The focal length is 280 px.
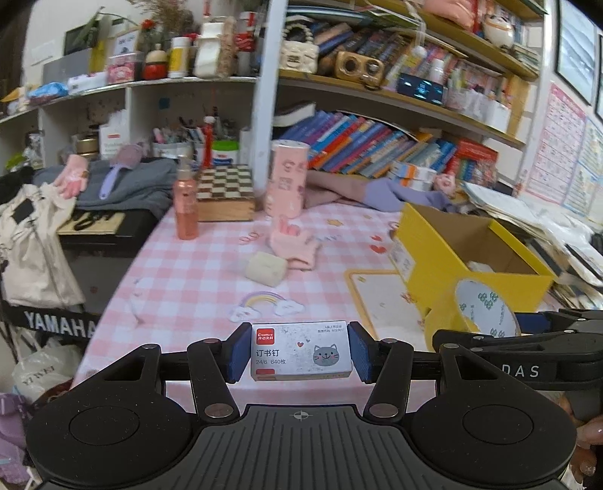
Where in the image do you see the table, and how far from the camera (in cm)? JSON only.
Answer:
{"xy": [196, 271], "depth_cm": 42.9}

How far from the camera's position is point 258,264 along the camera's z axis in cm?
42.5

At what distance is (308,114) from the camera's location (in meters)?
0.71

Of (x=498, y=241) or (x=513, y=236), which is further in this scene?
(x=498, y=241)

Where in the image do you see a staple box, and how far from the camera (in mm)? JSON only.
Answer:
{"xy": [300, 356], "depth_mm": 136}

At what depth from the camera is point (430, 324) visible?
0.20 metres

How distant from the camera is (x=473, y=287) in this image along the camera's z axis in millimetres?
222

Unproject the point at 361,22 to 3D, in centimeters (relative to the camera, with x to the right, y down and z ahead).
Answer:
(16.4, -66.5, 56.4)

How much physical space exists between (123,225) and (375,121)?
75.6cm

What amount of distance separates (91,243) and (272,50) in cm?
61.9

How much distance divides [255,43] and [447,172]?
2.493 ft

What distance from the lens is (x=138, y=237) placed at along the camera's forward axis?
0.49 m

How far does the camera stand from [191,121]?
2.815 ft

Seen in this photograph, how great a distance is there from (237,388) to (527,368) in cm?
26.8

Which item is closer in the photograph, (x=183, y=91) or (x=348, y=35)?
(x=348, y=35)

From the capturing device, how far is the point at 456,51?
0.62m

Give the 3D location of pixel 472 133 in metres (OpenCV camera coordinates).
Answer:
(0.742, -0.554, 0.980)

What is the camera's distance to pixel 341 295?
0.43 meters
